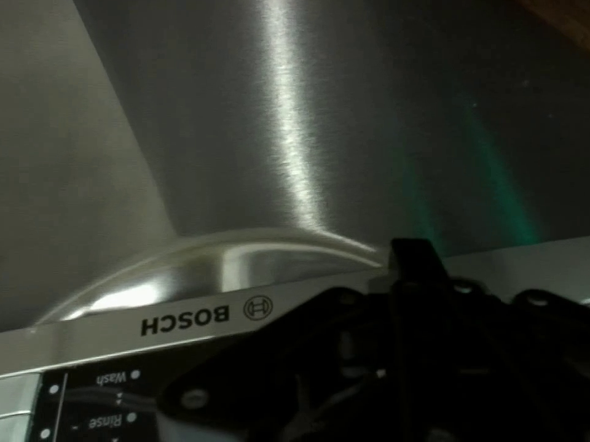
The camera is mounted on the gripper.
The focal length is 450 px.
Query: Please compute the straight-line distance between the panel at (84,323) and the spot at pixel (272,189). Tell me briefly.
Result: The distance is about 11.7 cm.
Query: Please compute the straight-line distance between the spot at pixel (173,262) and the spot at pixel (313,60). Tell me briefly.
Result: The distance is about 22.8 cm.
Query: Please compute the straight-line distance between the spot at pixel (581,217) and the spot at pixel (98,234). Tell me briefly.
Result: The distance is about 24.8 cm.
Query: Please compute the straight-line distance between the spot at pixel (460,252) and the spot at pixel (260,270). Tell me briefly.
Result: The distance is about 9.5 cm.
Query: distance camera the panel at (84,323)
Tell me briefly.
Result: Depth: 18.4 cm.
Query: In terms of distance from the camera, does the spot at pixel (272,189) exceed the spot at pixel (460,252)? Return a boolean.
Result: true
